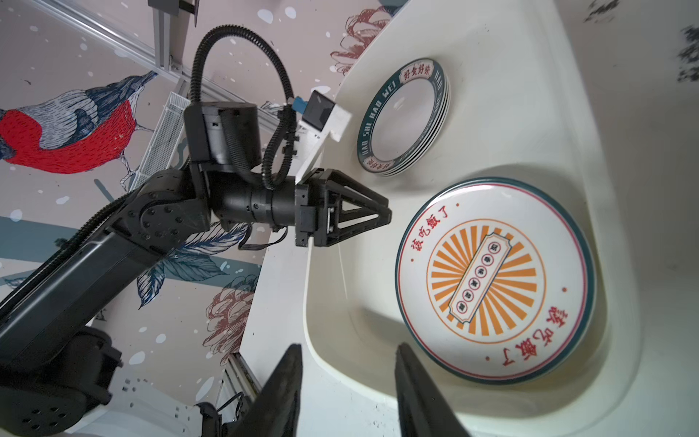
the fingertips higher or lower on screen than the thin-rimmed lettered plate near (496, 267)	lower
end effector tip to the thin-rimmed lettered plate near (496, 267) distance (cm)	20.3
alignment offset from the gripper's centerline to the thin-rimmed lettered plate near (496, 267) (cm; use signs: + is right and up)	(14.5, -6.2)
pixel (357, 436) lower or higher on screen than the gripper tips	lower
